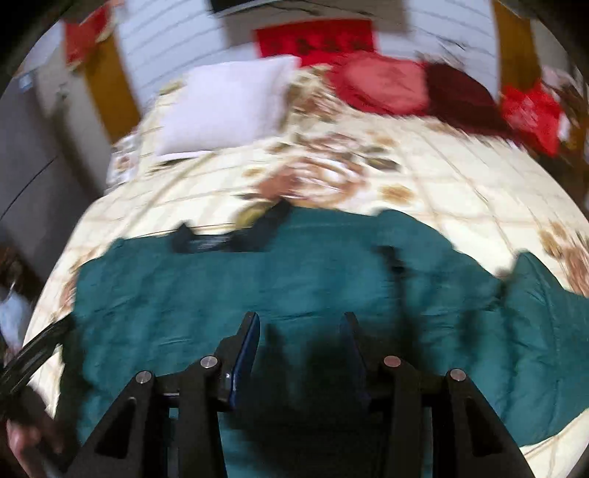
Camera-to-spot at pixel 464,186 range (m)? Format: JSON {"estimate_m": 0.273}
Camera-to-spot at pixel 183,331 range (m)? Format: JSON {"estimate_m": 0.147}
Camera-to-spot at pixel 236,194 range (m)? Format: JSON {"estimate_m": 0.351}
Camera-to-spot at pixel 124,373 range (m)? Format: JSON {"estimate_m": 0.124}
